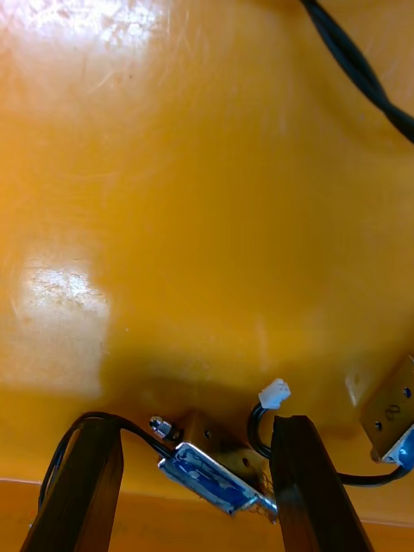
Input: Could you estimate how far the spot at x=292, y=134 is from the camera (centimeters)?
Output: about 6.6 cm
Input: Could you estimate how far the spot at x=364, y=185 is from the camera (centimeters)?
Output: about 7.0 cm
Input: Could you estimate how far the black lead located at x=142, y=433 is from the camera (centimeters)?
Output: about 10.7 cm
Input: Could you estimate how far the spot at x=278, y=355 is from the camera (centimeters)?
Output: about 9.4 cm
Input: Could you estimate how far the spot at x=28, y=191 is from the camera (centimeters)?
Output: about 7.3 cm
